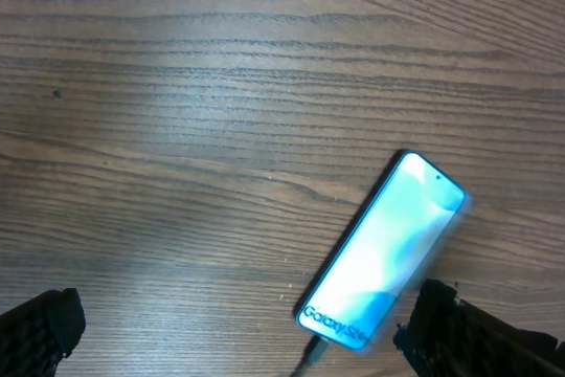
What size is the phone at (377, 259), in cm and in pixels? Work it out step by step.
Real size ≈ 15.7 cm
Edges: (325, 338), (437, 169)
Size in the image = sqrt((437 - 325)^2 + (338 - 169)^2) = 203 px
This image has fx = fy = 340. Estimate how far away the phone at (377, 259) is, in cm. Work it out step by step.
Depth = focal length * real size / size in the image = 340 * 15.7 / 203 = 26.3 cm
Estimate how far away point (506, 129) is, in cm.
27.5
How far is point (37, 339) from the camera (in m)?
0.079
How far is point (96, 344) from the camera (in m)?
0.232
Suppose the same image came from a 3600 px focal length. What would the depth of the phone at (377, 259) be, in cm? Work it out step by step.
Depth = focal length * real size / size in the image = 3600 * 15.7 / 203 = 278.4 cm
